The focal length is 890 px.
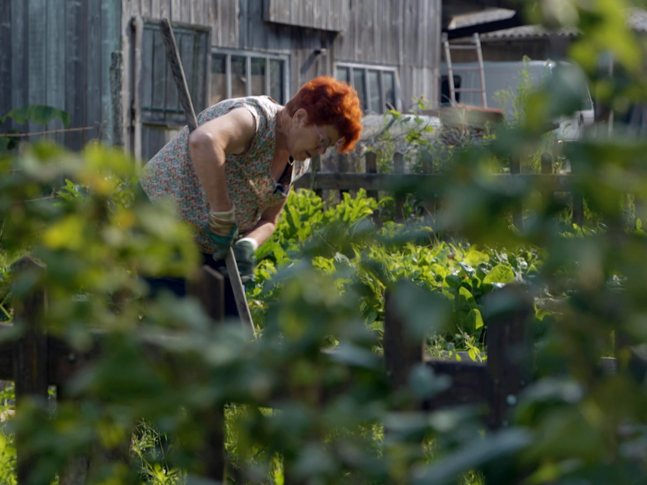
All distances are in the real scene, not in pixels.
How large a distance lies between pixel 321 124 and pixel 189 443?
2.24 metres

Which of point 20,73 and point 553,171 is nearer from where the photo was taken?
point 553,171

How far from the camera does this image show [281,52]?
1081cm

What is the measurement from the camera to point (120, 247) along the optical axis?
935 mm

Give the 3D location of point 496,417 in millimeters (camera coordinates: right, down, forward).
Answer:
(326, 331, 1685)

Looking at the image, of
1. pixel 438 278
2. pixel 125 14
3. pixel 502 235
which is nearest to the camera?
pixel 502 235

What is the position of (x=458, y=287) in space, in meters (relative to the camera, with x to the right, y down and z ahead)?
(0.62, 0.20, 4.07)

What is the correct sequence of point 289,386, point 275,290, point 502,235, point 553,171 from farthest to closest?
point 553,171 → point 275,290 → point 289,386 → point 502,235

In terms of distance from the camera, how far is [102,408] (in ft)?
3.96

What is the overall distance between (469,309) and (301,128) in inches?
48.7

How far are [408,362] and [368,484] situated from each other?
0.78ft

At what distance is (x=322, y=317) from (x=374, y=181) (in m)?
5.95

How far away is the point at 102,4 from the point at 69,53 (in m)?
0.63

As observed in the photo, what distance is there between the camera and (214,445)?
1.70m

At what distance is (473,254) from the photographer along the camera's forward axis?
15.6 feet

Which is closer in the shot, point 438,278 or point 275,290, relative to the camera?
point 275,290

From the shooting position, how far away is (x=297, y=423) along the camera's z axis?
889mm

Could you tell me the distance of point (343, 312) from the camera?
957 mm

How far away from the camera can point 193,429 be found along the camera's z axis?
3.31 feet

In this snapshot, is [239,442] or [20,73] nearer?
[239,442]

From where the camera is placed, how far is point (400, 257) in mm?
4772

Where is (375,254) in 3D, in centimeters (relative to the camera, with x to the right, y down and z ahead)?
(25, 6, 434)

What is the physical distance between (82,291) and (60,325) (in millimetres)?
2215
